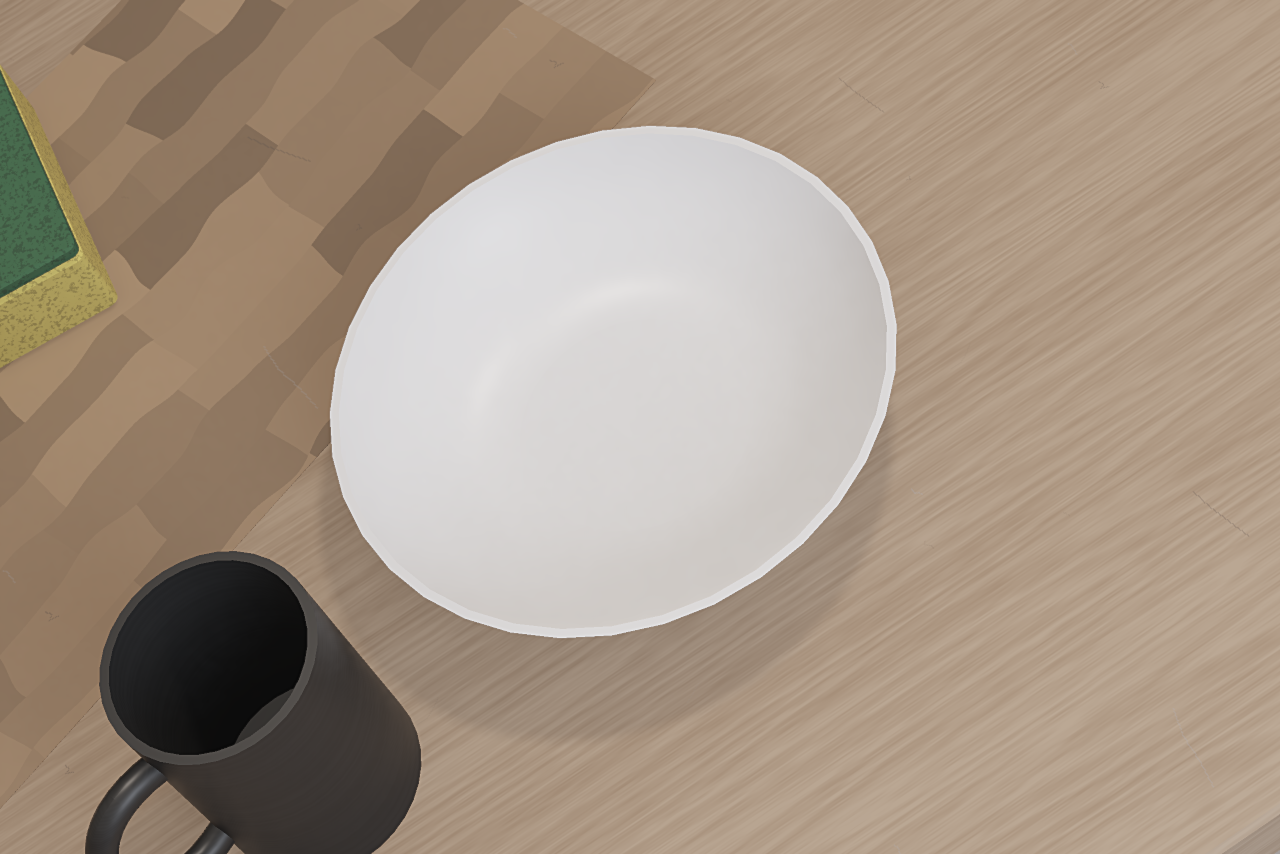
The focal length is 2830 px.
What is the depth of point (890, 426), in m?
0.901
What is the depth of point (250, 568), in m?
0.833
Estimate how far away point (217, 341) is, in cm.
98.8
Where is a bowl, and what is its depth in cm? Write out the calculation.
Location: (613, 381)
Endpoints: (359, 527), (867, 235)
Span in the image = sqrt((867 - 359)^2 + (527 - 235)^2) = 586 px
Actual span ≈ 18.4 cm
Distance from the camera = focal length * actual span / span in the image = 2830 * 18.4 / 586 = 88.9 cm
